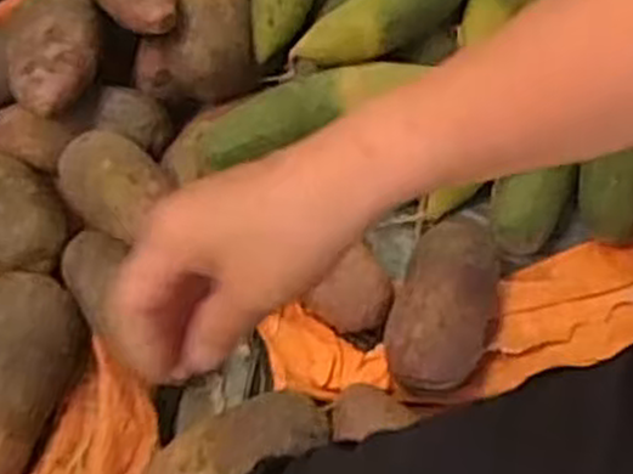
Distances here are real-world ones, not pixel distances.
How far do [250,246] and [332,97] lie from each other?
35.5 centimetres

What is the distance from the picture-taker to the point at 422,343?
0.66 metres

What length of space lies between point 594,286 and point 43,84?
45.1cm

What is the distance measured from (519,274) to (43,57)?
1.316ft

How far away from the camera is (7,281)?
0.69 meters

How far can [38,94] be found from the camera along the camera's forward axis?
0.71m

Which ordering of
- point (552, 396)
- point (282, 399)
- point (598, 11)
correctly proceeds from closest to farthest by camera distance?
point (598, 11)
point (552, 396)
point (282, 399)

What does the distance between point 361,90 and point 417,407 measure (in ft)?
0.79

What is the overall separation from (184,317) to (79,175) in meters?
0.33

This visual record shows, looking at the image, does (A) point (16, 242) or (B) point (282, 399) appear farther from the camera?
(A) point (16, 242)

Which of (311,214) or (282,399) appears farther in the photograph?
(282,399)

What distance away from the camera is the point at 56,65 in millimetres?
705

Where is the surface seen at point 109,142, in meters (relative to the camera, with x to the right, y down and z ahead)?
(-0.151, -0.070, 0.698)

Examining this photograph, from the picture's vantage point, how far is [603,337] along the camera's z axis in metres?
0.72

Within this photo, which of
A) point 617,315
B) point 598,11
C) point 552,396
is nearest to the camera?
point 598,11

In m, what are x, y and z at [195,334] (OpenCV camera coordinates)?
(-0.051, 0.041, 0.410)

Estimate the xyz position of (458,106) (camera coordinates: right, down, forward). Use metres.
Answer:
(0.053, -0.049, 0.345)

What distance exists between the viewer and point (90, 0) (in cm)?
75.4

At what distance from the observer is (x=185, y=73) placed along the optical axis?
2.475ft

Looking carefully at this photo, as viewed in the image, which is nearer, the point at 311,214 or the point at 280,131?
the point at 311,214

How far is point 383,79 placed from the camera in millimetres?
717

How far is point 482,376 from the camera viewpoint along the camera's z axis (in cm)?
70.8

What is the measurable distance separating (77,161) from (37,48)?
3.52 inches
